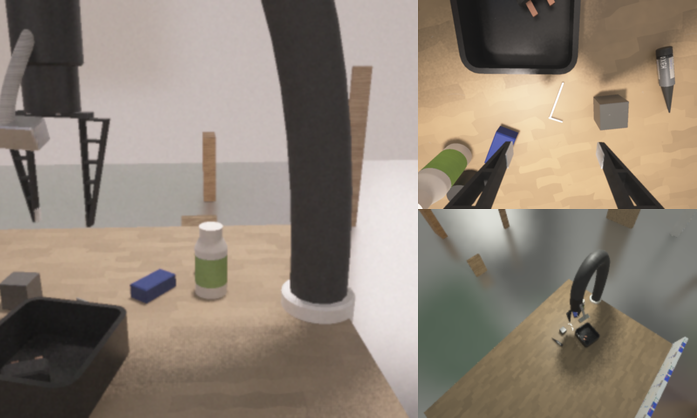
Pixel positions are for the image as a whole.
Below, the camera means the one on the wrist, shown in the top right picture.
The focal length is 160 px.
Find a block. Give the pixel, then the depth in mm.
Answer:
(611,111), 198 mm

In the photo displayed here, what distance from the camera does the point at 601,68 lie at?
0.709 feet

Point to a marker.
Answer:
(666, 73)

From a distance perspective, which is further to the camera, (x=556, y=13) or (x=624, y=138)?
(x=624, y=138)

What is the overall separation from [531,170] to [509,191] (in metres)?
0.060

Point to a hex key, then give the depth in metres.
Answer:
(555, 103), 0.227 metres

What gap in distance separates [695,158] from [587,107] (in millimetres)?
209

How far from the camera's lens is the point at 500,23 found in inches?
7.59

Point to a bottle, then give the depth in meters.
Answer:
(441, 174), 0.194 meters

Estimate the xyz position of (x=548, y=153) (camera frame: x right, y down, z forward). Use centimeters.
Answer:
(-1.4, 7.8, 25.7)

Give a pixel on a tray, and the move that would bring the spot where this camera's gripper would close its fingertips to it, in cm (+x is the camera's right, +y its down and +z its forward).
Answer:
(517, 36), offset (-4.8, -11.7, 8.0)

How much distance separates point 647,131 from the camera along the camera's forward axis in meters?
0.249

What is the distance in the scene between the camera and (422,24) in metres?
0.194

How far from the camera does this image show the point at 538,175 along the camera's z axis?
0.271 m

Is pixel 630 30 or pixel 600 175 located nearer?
pixel 630 30

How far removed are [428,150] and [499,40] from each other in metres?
0.206

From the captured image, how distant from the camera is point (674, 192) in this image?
0.291 metres

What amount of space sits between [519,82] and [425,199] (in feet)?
0.547

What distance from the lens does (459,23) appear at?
153 mm

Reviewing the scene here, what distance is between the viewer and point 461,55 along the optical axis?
0.162 meters

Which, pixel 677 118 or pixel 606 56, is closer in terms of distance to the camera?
pixel 606 56

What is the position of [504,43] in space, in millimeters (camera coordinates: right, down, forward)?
(-66, -77, 200)
